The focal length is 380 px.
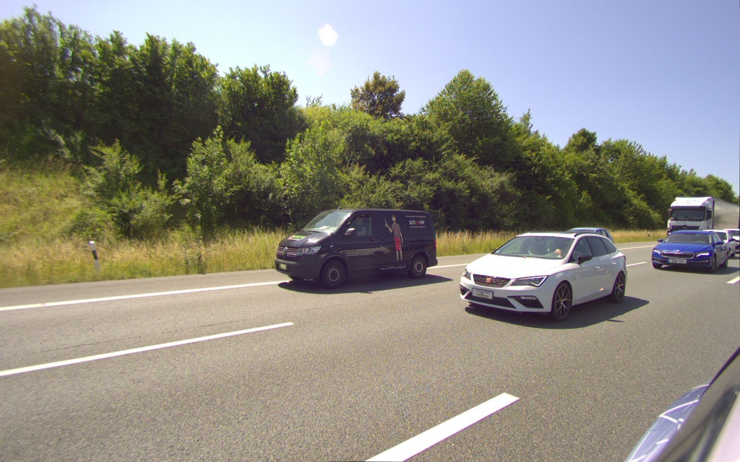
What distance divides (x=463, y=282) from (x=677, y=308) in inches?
163

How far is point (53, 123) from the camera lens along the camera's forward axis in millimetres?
18529

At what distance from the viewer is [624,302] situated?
765 cm

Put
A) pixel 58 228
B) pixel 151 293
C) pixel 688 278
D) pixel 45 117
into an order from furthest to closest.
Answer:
pixel 45 117
pixel 58 228
pixel 688 278
pixel 151 293

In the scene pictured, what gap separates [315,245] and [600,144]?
57.9m

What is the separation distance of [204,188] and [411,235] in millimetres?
10899

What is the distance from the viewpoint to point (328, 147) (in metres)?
19.3

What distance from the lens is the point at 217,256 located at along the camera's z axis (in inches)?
508

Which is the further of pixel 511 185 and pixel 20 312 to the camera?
pixel 511 185

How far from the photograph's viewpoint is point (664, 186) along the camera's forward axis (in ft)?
195

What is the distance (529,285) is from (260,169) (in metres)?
16.5

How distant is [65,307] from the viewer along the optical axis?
6862 millimetres

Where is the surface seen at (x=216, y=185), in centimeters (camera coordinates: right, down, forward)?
(-663, -176, 1703)

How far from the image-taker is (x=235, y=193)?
62.5 ft

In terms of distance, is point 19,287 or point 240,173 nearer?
point 19,287

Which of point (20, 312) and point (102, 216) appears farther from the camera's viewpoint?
point (102, 216)

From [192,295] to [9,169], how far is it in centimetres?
1414

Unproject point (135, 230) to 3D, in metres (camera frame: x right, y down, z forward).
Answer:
(-8.68, 0.12, 14.49)

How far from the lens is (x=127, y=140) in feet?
68.0

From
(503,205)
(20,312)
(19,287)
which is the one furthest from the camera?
(503,205)

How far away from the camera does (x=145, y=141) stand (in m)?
20.0

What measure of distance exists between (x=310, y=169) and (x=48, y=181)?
432 inches

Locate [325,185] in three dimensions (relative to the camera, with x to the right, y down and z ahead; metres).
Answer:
(-1.92, -1.90, 18.30)
